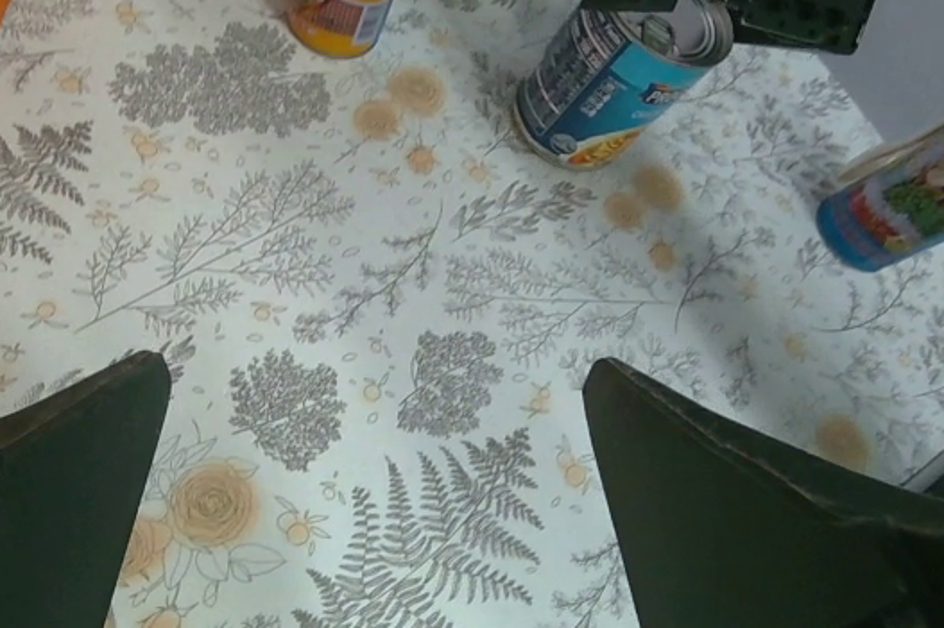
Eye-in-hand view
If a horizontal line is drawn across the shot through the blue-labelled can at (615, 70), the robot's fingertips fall below it.
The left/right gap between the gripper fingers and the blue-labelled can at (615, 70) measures 13.2 cm right.
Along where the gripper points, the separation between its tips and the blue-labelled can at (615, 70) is 25.9 cm.
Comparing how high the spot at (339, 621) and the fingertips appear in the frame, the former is lower.
